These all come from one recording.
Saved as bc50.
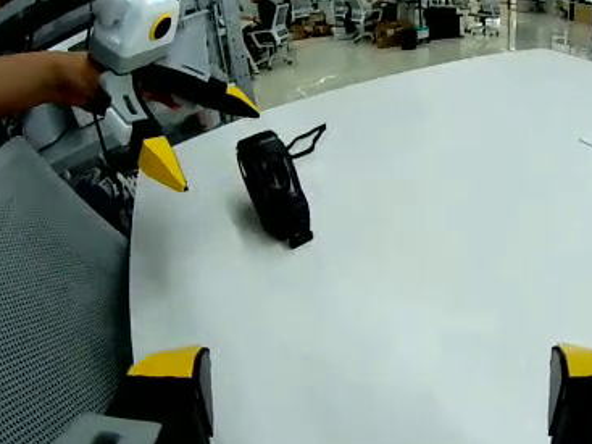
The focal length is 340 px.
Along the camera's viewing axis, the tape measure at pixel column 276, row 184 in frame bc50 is 11.6 inches out.
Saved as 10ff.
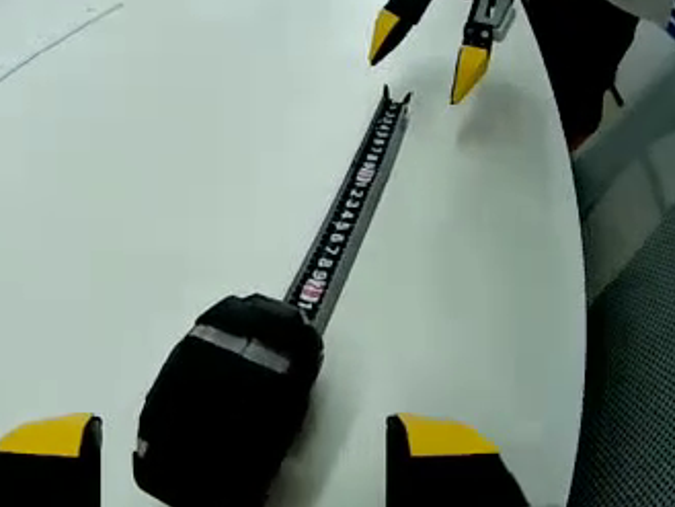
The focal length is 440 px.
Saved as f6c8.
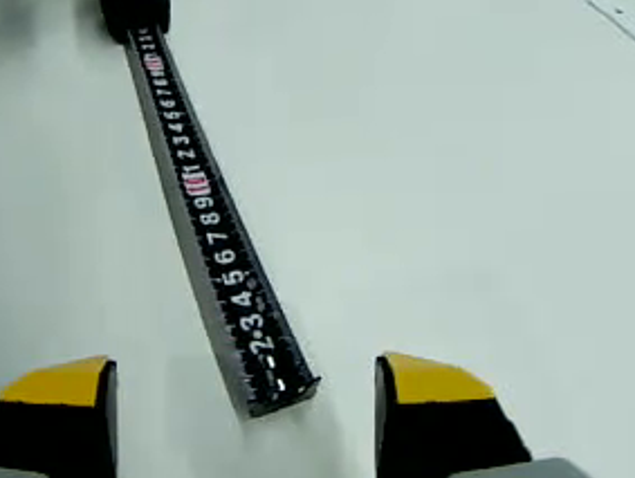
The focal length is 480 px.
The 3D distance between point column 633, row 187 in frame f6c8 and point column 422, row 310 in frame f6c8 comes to 6.3 inches.
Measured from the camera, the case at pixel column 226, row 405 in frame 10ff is 4.7 inches away.
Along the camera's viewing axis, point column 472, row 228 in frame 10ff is 11.5 inches out.
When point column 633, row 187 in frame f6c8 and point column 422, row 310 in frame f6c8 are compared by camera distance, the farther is point column 633, row 187 in frame f6c8.
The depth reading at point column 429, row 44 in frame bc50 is 160.0 inches.
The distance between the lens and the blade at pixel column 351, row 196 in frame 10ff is 11.4 inches.
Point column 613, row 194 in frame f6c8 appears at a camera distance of 9.2 inches.
